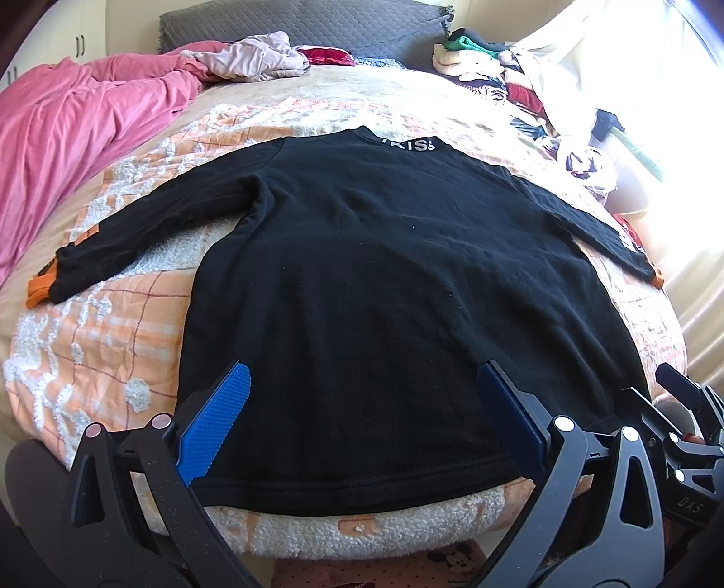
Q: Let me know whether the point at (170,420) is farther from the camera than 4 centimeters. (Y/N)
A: Y
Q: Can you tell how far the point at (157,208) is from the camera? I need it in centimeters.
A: 24 centimeters
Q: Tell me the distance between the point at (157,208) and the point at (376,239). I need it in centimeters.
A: 25 centimeters
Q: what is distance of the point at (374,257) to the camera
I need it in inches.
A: 8 inches
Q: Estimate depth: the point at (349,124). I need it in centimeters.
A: 44 centimeters
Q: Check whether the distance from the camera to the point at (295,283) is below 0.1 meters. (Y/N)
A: N
